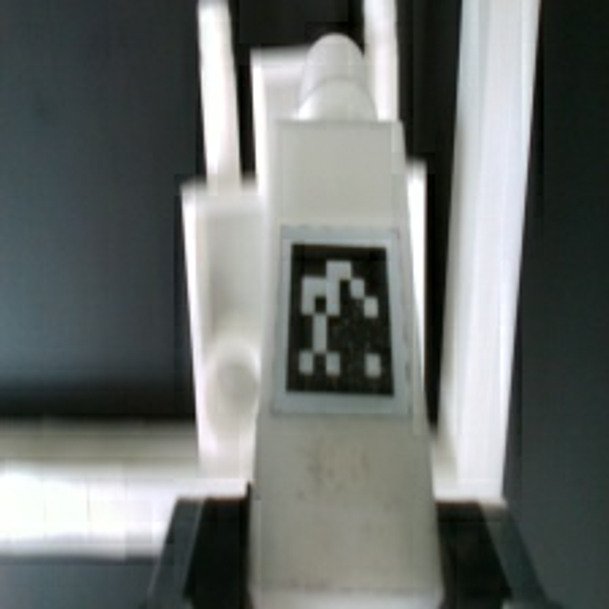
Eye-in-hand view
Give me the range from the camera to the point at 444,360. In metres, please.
Approximately 0.216 metres
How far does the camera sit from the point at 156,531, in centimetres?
Approximately 20.0 centimetres
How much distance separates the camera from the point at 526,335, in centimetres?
Approximately 22.2 centimetres
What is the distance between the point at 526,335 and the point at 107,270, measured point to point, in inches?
Approximately 8.3 inches
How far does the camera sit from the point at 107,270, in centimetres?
Approximately 21.0 centimetres
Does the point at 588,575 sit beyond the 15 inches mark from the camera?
No
